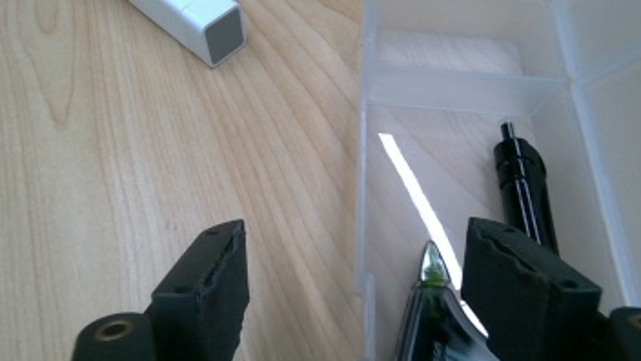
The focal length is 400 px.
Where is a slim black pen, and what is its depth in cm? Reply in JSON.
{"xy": [521, 183], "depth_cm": 12.9}
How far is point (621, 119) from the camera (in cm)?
15.2
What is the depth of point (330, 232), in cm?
13.1
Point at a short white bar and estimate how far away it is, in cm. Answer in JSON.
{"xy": [197, 22], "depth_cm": 14.0}
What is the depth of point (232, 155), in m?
0.141
